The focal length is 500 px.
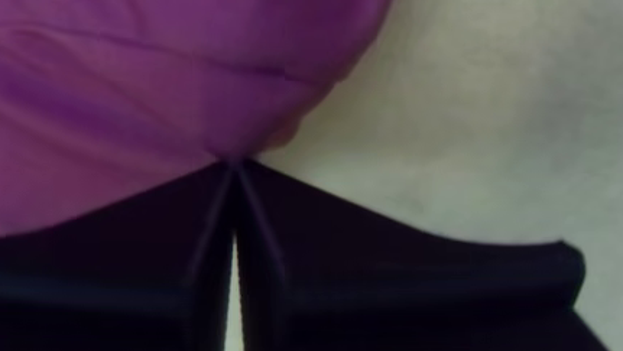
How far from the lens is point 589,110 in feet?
0.385

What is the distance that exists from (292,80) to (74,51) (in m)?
0.056

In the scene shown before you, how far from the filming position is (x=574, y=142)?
0.122 meters

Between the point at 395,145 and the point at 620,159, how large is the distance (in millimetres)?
68

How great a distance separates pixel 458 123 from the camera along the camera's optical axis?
0.122 meters

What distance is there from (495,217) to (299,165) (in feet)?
0.188

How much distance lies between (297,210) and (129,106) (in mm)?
67

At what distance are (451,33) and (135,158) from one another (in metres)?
0.086

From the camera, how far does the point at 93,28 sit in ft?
0.359

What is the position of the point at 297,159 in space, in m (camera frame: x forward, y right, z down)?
(0.132, -0.004, -0.004)

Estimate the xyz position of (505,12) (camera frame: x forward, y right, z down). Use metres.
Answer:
(0.108, 0.047, -0.036)

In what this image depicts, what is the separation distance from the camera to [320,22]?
106mm

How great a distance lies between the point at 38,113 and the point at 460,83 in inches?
4.37

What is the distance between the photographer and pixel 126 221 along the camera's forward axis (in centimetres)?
6.4

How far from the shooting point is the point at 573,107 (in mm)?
117

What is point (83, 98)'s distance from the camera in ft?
0.387

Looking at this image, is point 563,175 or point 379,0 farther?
point 563,175

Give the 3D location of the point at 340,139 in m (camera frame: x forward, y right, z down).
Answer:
(0.128, 0.007, -0.009)

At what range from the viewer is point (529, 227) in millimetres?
136
